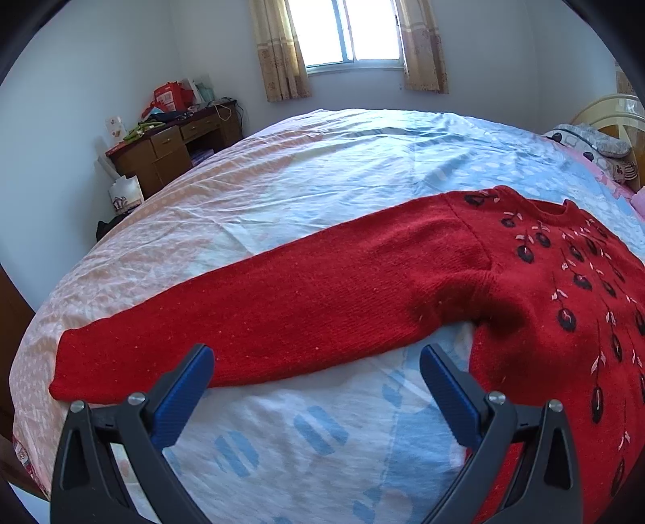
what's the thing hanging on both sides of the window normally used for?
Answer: blocking light and giving privacy
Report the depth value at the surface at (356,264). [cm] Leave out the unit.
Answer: 20.5
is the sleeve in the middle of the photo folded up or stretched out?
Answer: it's stretched out flat across the bed.
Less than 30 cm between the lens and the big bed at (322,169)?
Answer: Nope.
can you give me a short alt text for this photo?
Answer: red sweater laid out on a bed in a bedroom
